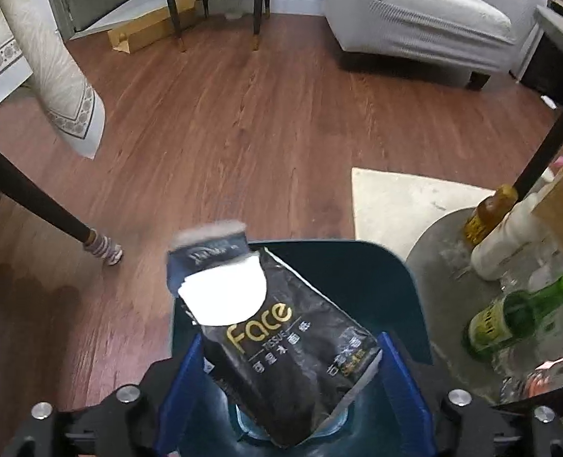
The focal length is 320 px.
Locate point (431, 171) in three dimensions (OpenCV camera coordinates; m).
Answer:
(0.379, -0.150, 0.735)

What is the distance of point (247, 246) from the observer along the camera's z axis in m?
0.135

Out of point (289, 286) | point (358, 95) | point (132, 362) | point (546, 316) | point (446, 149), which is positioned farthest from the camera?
point (358, 95)

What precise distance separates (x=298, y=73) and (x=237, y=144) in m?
0.398

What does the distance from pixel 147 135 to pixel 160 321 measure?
52.8 centimetres

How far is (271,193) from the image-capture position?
0.686m

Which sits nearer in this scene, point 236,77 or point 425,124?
point 425,124

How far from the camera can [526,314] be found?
278 millimetres

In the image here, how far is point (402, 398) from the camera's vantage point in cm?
8.1

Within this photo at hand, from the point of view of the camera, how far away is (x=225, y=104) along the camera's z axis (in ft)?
2.842

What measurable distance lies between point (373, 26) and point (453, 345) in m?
0.873

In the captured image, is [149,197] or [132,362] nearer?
[132,362]

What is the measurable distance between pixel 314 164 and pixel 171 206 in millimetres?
341

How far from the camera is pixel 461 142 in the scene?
0.809 m

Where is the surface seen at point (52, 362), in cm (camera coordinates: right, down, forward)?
(-46.3, 25.8, 46.9)

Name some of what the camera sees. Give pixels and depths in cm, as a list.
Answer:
- teal bin [398,281]: 29.4 cm

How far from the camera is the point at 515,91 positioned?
41.91 inches

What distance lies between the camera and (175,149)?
0.766m
